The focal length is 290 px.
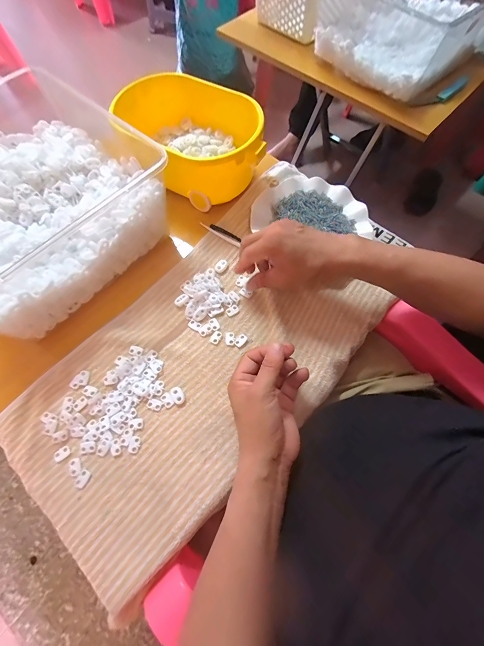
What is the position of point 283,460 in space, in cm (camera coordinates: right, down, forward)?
(4.1, 13.7, 28.7)

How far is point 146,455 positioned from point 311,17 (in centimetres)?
92.8

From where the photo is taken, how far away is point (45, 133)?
0.449m

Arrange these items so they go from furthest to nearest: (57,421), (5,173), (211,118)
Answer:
(211,118)
(5,173)
(57,421)

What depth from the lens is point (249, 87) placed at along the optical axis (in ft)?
4.310

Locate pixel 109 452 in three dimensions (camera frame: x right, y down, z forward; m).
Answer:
(-0.158, 0.155, 0.344)

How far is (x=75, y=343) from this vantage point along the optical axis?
445 millimetres

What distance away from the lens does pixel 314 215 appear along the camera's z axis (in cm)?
47.6

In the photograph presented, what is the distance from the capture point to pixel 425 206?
45.31 inches

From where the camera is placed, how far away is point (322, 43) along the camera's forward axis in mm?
615

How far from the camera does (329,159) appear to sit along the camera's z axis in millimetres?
1273

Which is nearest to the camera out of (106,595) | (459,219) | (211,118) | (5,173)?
(106,595)

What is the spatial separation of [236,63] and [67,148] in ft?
3.755

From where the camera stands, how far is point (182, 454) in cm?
34.5

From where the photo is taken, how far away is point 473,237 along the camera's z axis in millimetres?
1149

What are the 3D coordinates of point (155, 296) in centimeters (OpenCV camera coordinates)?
(-12.8, -3.9, 42.6)

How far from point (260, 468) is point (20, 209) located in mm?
451

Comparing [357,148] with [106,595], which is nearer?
[106,595]

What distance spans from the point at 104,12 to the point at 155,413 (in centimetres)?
238.7

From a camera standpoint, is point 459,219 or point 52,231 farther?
point 459,219

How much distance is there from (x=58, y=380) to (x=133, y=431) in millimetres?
129

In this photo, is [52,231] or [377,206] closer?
[52,231]

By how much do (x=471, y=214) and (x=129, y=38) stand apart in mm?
2176
